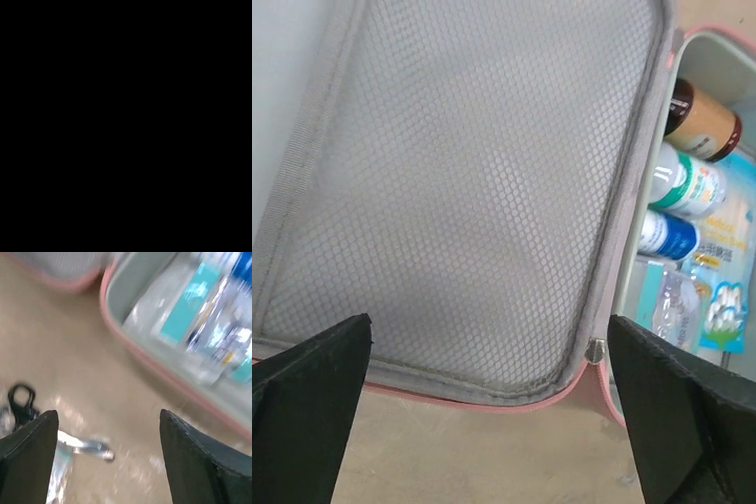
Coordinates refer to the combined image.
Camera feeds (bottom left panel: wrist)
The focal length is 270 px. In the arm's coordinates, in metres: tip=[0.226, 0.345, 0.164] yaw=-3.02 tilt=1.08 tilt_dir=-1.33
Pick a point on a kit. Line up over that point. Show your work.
Kit: pixel (146, 285)
Going straight down, the gripper lands at: (138, 425)
Error right in the picture: about 0.016 m
Error up in the picture: about 0.141 m
Picture right, in the arm's axes = (cos(yaw), sin(yaw)) = (cos(-3.02), sin(-3.02)) = (-0.993, -0.121)
Picture up, in the arm's axes = (-sin(yaw), cos(yaw)) = (0.121, -0.993)
Move = error right * picture right + error up * picture up = 0.016 * (-0.993, -0.121) + 0.141 * (0.121, -0.993) = (0.001, -0.142) m
New position = tip + move = (0.226, 0.345) + (0.001, -0.142) = (0.227, 0.203) m
Length of the move = sqrt(0.001^2 + (-0.142)^2) = 0.142 m
Lined up before the move (within 0.02 m)? 0.142 >= 0.02, so no
